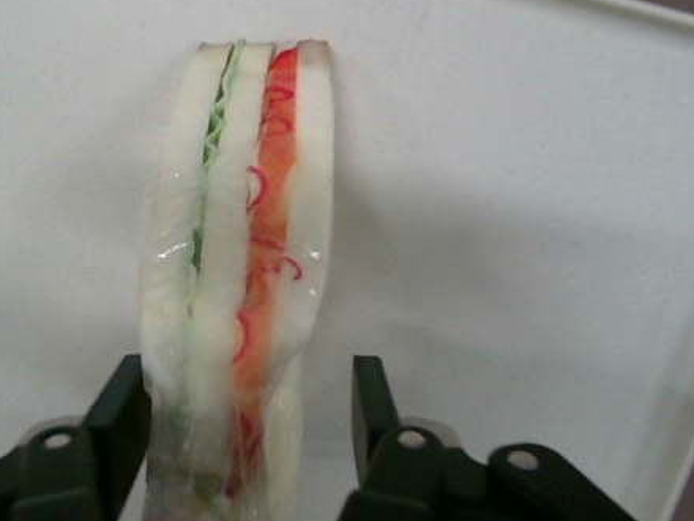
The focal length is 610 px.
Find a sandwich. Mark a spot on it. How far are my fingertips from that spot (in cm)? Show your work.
Where the fingertips would meet: pixel (255, 382), depth ≈ 16.3 cm
Sandwich: pixel (242, 258), depth ≈ 14.9 cm
Forward = object depth - fingertip depth = 14.9 - 16.3 = -1.4 cm
Right of the fingertips ≈ -0.2 cm
Down from the fingertips ≈ -3.5 cm
Straight-line distance = √(forward² + right² + down²) = √((-1.4)² + (-0.2)² + (-3.5)²) = 3.8 cm
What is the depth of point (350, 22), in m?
0.215
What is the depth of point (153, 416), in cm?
14.6
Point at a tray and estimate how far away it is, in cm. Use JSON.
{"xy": [533, 163], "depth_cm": 22.5}
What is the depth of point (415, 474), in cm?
10.4
